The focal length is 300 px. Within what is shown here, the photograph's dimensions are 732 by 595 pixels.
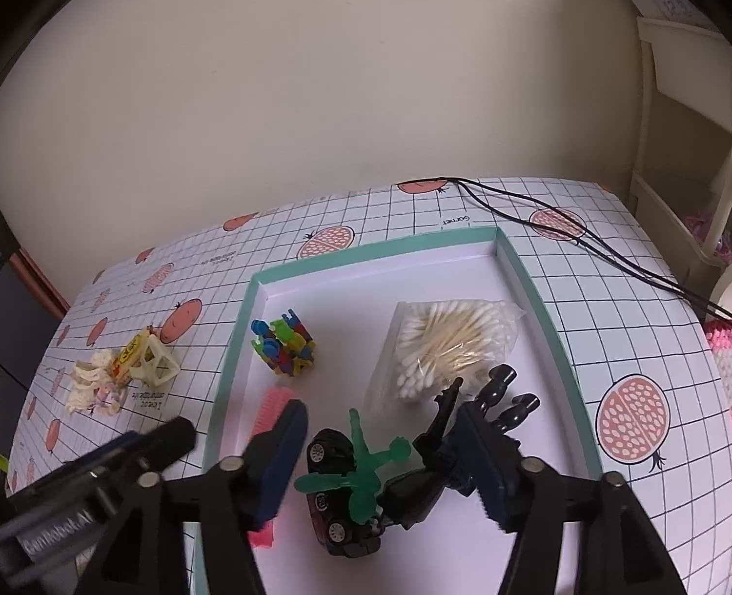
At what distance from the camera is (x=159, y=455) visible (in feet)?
0.302

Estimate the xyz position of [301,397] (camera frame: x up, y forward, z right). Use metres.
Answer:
(-0.071, 0.203, -0.047)

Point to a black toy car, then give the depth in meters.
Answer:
(335,509), 0.117 meters

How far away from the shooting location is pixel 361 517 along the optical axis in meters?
0.113

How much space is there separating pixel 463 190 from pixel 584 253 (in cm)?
17.0

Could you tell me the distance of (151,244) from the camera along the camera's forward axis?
0.577 meters

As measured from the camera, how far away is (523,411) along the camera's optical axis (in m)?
0.137

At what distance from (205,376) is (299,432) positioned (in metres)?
0.197

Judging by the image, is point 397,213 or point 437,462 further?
point 397,213

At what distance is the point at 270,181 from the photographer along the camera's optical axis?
455mm

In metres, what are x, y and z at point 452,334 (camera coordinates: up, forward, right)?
(-0.021, 0.172, 0.051)

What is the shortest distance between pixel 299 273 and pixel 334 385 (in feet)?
0.384

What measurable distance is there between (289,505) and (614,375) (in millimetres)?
235

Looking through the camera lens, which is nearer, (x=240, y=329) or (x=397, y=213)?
(x=240, y=329)

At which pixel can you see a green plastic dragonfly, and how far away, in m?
(364, 475), 0.129 m

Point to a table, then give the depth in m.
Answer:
(618, 295), 0.191 m

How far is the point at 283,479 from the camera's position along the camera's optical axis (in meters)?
0.076

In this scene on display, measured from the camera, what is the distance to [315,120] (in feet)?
1.246

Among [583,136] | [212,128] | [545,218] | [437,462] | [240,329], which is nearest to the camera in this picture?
[437,462]

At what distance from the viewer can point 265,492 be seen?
0.064 meters
